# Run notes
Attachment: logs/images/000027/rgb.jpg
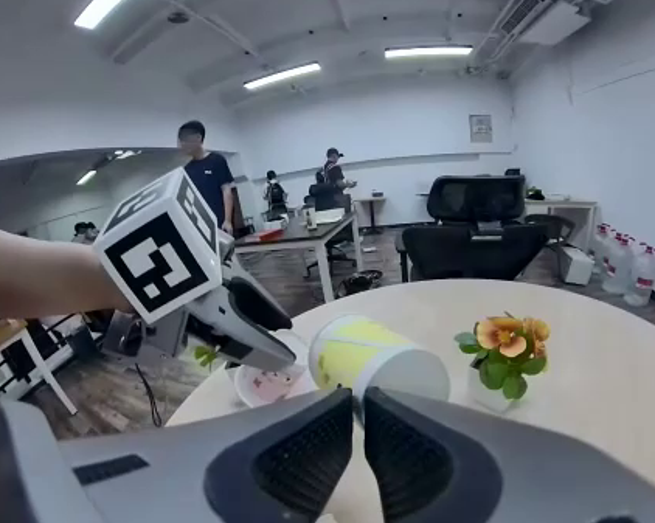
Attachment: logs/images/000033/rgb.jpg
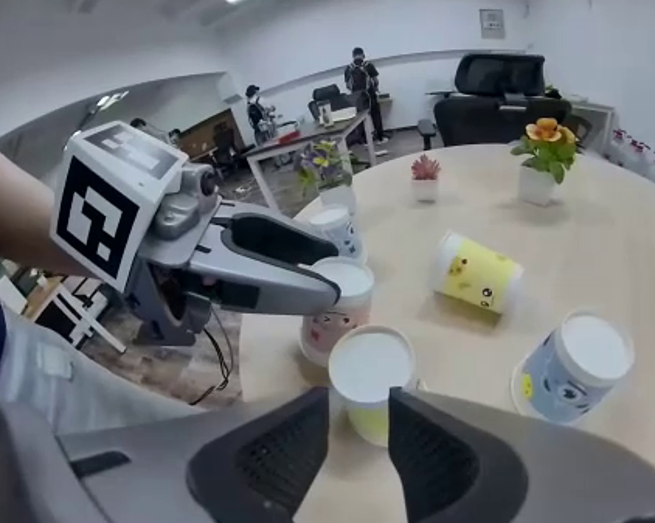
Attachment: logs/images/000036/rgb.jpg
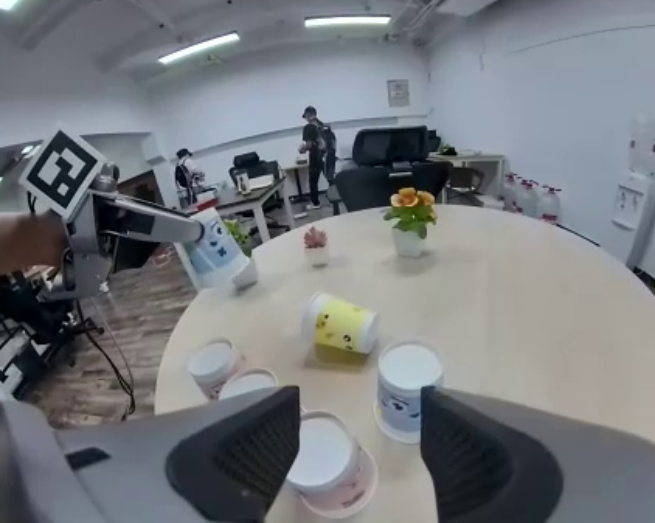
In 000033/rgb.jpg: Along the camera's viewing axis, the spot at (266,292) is 0.14 m out.
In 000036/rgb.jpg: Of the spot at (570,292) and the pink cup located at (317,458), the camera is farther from the spot at (570,292).
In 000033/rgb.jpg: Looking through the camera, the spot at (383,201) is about 0.48 m away.
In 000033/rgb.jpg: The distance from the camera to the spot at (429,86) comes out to 3.47 m.
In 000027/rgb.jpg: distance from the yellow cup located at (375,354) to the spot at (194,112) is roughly 5.19 m
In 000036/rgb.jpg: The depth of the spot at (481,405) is 0.06 m.
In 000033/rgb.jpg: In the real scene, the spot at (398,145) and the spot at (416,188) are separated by 3.68 m, point to point.
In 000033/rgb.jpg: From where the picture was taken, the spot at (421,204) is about 0.43 m away.
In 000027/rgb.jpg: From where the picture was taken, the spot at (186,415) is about 0.34 m away.
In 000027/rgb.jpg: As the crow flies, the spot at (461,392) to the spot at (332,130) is 4.91 m.
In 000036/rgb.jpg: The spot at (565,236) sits 0.44 m from the camera.
